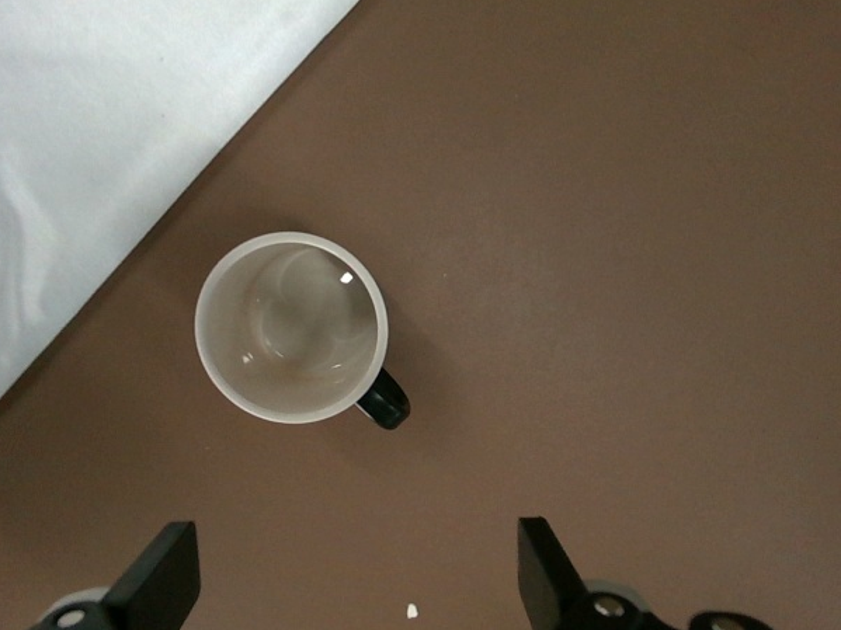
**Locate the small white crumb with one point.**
(413, 608)

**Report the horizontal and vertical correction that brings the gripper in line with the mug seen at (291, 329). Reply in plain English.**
The move is 54 millimeters left and 38 millimeters up.

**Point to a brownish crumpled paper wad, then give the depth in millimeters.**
This image doesn't seem to have a brownish crumpled paper wad in it.

